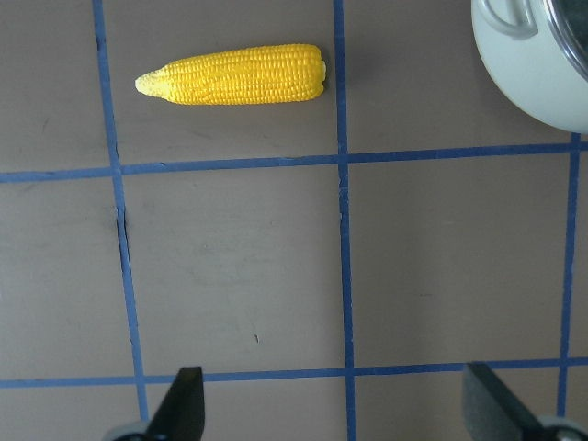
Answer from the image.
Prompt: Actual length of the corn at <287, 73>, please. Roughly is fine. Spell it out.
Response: eighteen centimetres

